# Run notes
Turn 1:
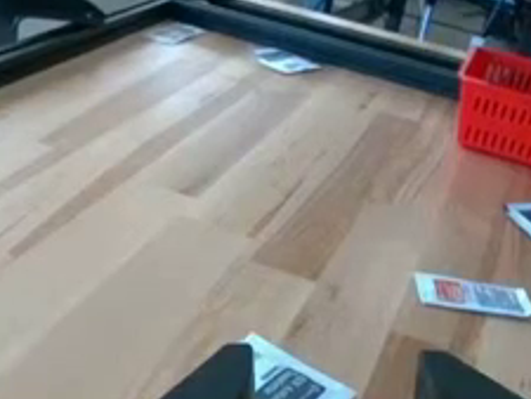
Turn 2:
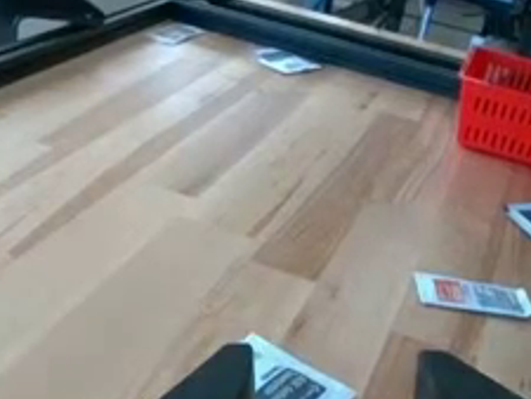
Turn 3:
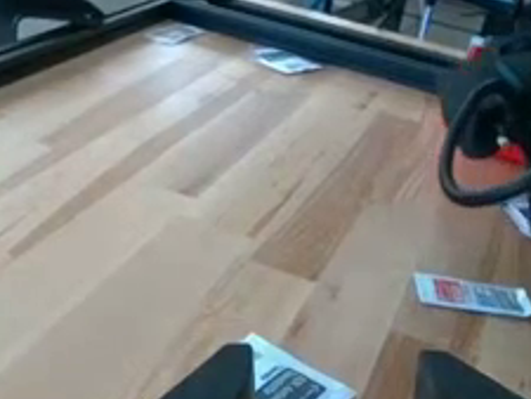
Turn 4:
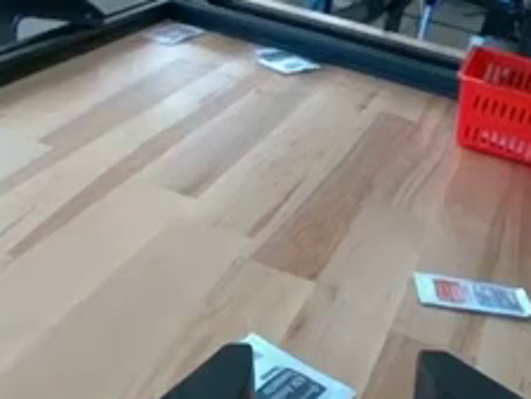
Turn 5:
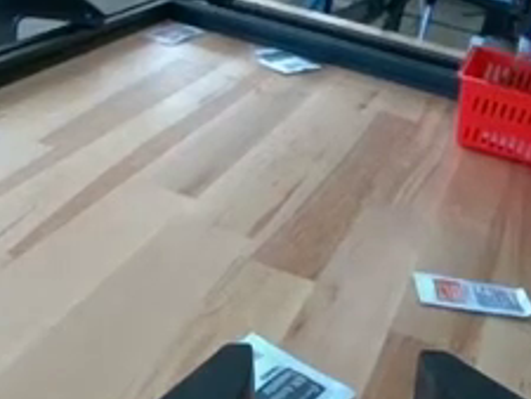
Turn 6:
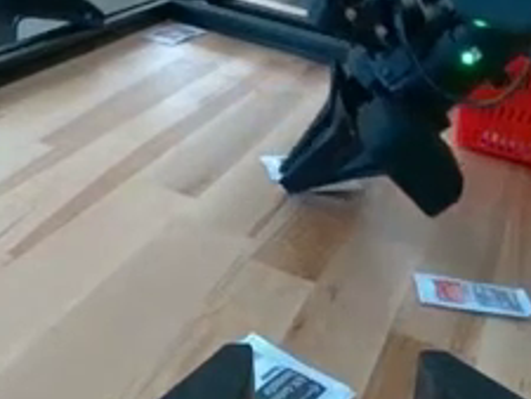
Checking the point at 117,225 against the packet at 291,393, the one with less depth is the packet at 291,393.
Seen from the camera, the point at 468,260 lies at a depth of 17.7 inches.
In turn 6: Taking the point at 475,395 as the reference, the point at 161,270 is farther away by 11.8 inches.
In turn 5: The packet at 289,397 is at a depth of 12.5 inches.
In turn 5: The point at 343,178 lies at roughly 20.7 inches from the camera.
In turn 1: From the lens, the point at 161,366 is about 12.7 inches away.
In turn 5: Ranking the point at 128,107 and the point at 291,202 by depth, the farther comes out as the point at 128,107.
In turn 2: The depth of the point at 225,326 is 14.0 inches.
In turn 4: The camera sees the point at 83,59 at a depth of 25.5 inches.
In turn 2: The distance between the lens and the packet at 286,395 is 12.6 inches.
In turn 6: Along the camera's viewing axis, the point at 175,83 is 24.9 inches out.
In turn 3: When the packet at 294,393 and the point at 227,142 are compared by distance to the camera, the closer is the packet at 294,393.
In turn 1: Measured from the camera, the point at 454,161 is 23.1 inches away.
